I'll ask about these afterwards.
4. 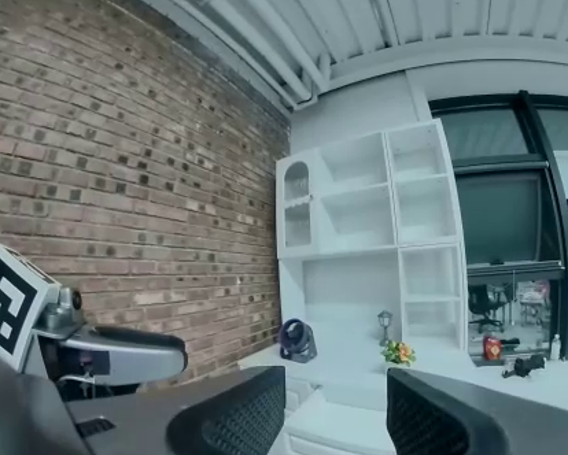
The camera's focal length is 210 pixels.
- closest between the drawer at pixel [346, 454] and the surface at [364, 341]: the drawer at pixel [346, 454]
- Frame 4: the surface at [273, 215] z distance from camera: 59.2 in
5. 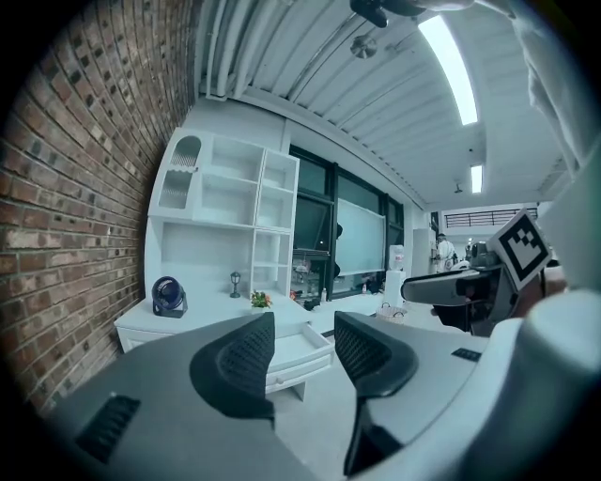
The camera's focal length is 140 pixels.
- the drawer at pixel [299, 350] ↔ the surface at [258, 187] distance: 40.9 in
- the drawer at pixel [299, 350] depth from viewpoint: 23.9 in
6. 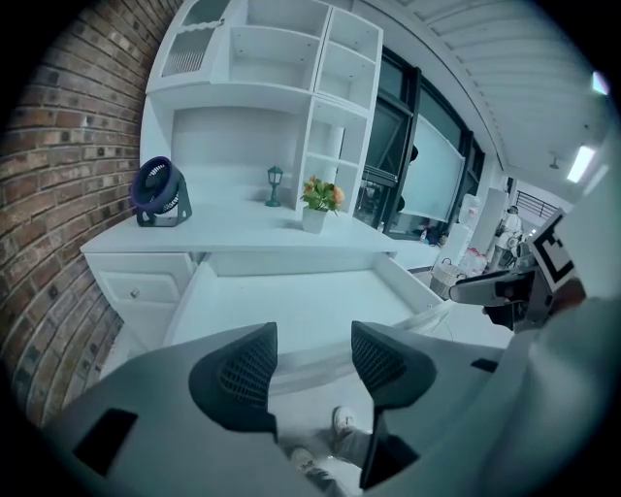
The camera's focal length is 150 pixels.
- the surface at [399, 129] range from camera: 47.5 in
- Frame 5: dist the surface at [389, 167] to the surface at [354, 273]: 88.2 in
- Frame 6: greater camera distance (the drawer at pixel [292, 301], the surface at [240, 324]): the drawer at pixel [292, 301]
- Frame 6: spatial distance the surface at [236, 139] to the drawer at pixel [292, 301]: 34.5 in
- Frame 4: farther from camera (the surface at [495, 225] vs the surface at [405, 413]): the surface at [495, 225]
